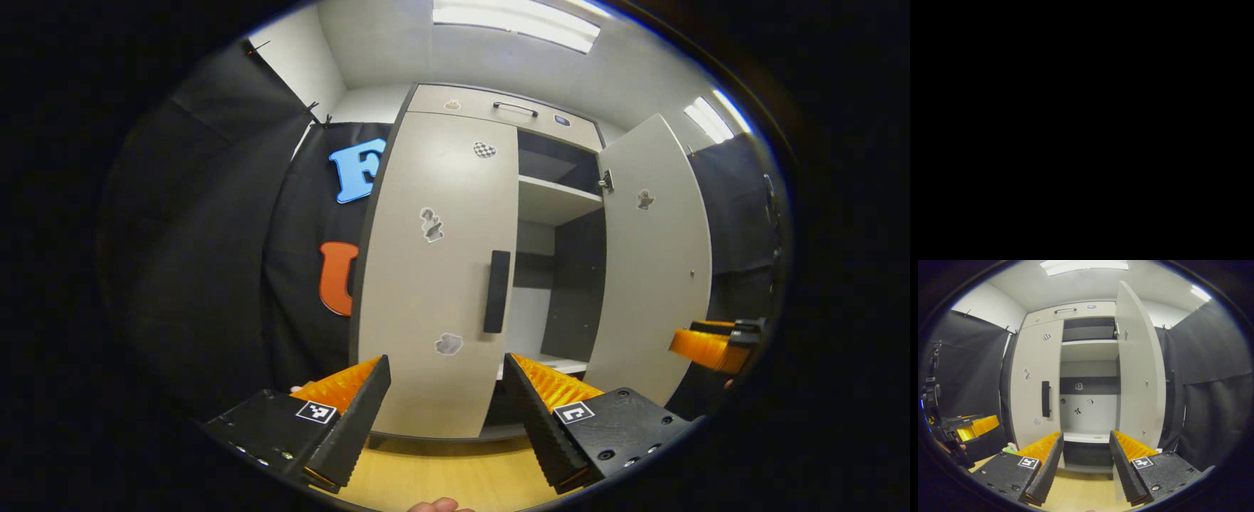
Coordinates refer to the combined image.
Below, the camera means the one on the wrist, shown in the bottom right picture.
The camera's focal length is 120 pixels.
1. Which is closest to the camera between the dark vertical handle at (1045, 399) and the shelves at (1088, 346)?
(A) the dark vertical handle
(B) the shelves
(A) the dark vertical handle
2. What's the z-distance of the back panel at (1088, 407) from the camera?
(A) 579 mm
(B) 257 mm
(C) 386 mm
(A) 579 mm
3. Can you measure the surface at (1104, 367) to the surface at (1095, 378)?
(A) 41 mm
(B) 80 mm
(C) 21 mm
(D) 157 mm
(B) 80 mm
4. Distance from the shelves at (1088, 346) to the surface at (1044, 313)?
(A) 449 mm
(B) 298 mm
(B) 298 mm
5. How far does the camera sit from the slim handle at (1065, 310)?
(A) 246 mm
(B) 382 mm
(B) 382 mm
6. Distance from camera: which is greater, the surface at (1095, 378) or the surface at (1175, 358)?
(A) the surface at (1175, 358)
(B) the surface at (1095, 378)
(A) the surface at (1175, 358)
